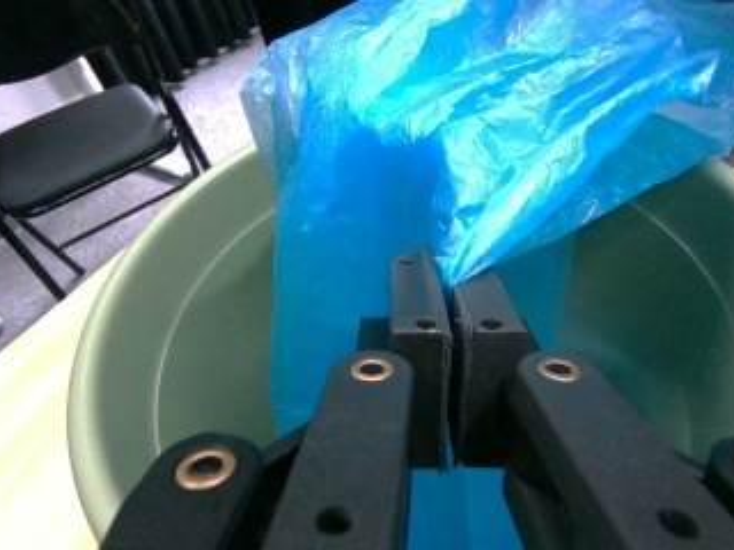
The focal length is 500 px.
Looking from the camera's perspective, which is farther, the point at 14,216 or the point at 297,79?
the point at 14,216

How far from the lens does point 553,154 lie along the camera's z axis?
0.106 meters

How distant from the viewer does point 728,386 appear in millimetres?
145

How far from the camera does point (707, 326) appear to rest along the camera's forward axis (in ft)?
0.531

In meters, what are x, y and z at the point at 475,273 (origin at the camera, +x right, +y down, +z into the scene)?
(0.022, 0.000, 0.098)

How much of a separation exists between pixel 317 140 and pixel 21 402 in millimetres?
399

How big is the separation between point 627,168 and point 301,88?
9.3cm

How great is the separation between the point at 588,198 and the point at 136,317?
0.148m

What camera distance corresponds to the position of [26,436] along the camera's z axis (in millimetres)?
379

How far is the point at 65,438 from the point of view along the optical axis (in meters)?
0.372

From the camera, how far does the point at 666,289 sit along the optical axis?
181mm

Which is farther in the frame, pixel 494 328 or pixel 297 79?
pixel 297 79

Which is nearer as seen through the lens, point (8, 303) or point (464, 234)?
point (464, 234)

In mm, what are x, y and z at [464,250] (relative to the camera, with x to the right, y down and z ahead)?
(20, -5, 99)

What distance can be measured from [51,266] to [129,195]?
0.338 m

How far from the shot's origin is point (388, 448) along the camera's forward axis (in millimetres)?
57

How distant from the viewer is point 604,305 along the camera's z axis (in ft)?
0.677

